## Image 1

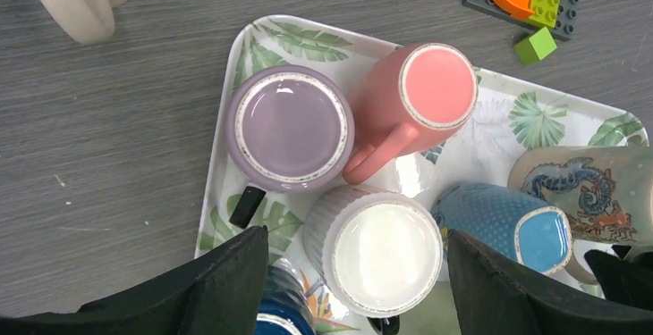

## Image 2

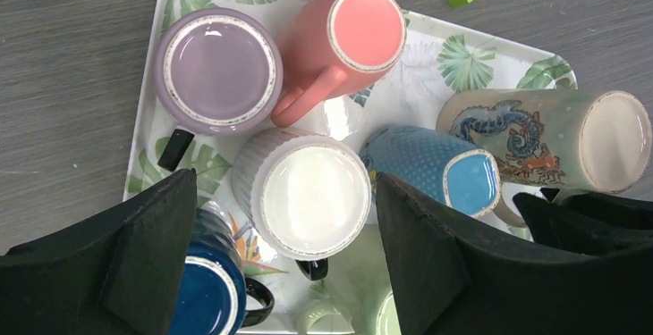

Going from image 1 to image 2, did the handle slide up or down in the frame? up
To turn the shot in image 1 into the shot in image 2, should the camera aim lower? yes
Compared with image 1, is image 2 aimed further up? no
